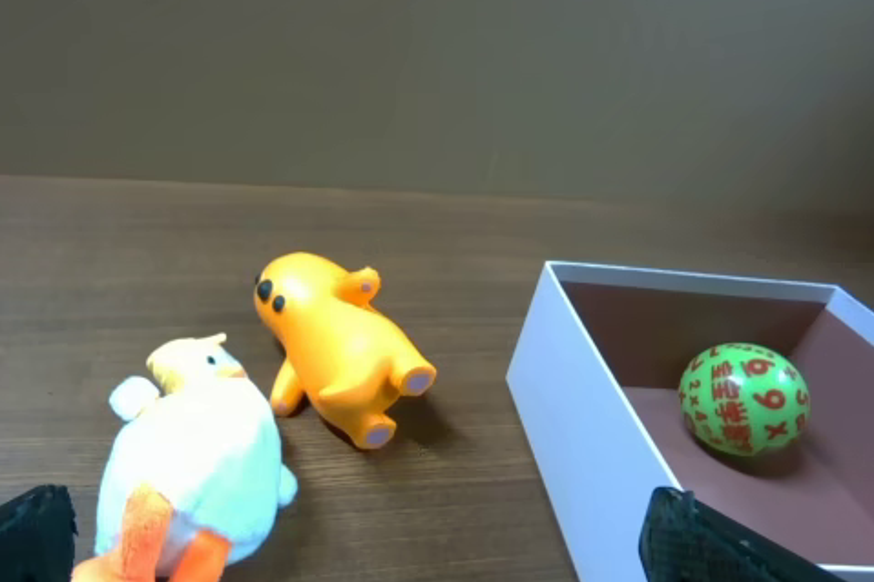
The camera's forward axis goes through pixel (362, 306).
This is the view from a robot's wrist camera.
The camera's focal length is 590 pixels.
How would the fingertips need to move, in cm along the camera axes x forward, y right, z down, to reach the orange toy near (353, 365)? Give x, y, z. 21.1, -0.3, -0.3
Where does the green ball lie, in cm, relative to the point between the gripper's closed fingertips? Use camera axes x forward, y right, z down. 22.9, 21.2, 1.0
